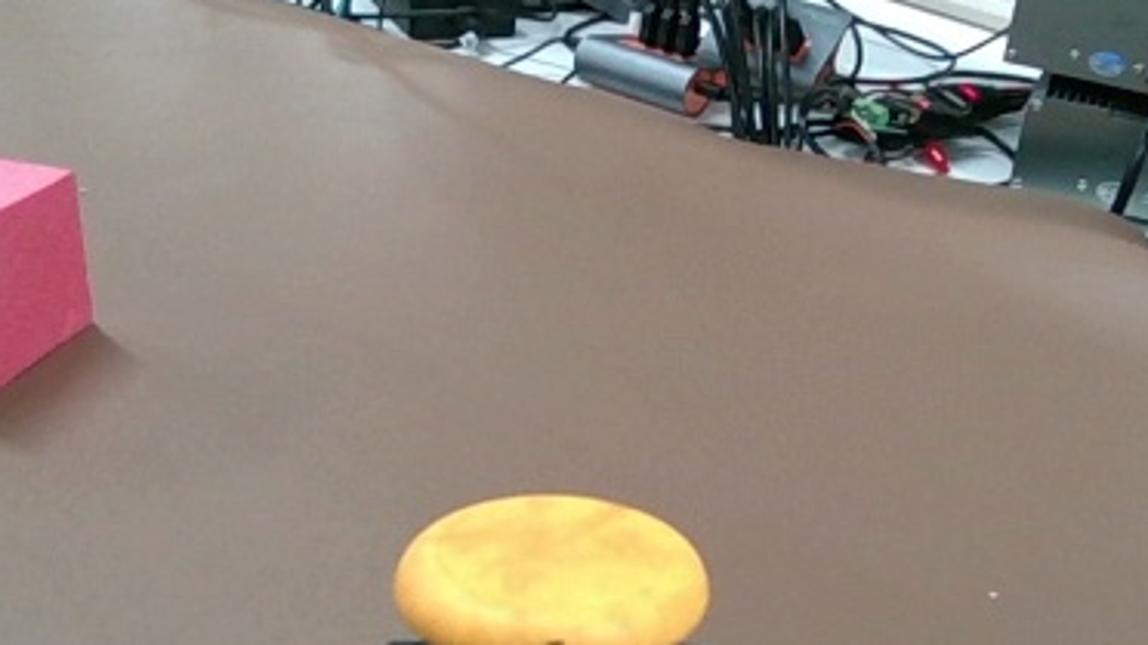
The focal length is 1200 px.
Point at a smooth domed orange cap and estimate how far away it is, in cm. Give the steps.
Position in the image: (557, 590)
Edges: (396, 587), (708, 587)
Apparent span = 708 - 396 = 312 px
Actual span ≈ 3.9 cm
Distance = focal length · actual span / apparent span = 1200 · 3.9 / 312 = 15.0 cm
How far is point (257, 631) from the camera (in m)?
0.301
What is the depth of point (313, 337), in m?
0.438
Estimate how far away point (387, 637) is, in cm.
30.3
